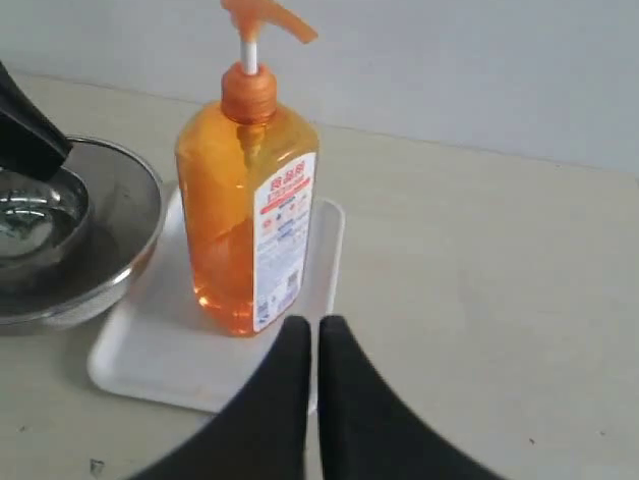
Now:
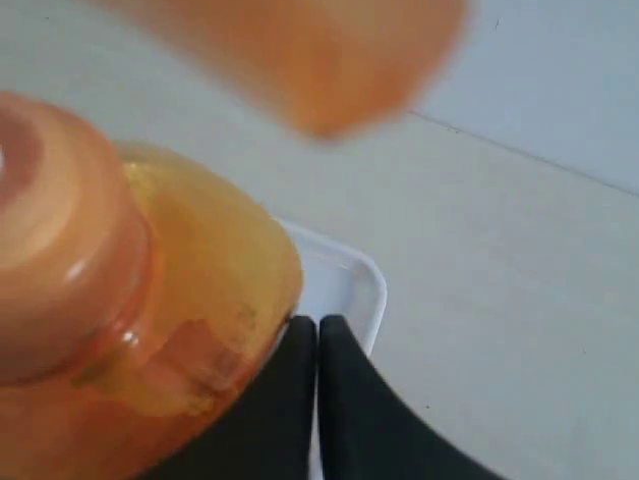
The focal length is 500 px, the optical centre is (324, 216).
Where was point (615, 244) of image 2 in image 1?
[464, 176]
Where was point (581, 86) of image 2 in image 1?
[422, 91]
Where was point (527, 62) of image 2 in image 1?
[391, 84]
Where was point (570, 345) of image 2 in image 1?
[446, 225]
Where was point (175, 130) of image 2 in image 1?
hidden
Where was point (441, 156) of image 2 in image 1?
[357, 147]
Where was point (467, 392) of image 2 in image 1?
[395, 254]
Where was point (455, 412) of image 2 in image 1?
[391, 263]
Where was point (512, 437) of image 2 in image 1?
[422, 268]
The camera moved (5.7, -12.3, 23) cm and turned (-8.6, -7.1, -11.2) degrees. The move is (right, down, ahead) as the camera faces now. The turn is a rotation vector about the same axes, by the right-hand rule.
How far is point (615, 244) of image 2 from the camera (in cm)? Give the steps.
In image 1: (464, 176)
Lens distortion: small
Corrected for the turn = (464, 176) rotated by (8.6, 7.1, 11.2) degrees = (550, 132)
Shift in y = 132 - 244 = -112 px
Pixels from centre = 132 - 216 = -84 px
Depth = (focal length * move down - pixels from centre * move ahead) / shift = (500 * (-12.3) - (-84) * 23) / (-112) = (-6150 - (-1932)) / (-112) = -4218 / (-112) = 37.7 cm
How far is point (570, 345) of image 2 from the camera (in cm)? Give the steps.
In image 1: (446, 225)
Lens distortion: small
Corrected for the turn = (446, 225) rotated by (8.6, 7.1, 11.2) degrees = (518, 180)
Shift in y = 180 - 345 = -165 px
Pixels from centre = 180 - 216 = -36 px
Depth = (focal length * move down - pixels from centre * move ahead) / shift = (500 * (-12.3) - (-36) * 23) / (-165) = (-6150 - (-828)) / (-165) = -5322 / (-165) = 32.3 cm
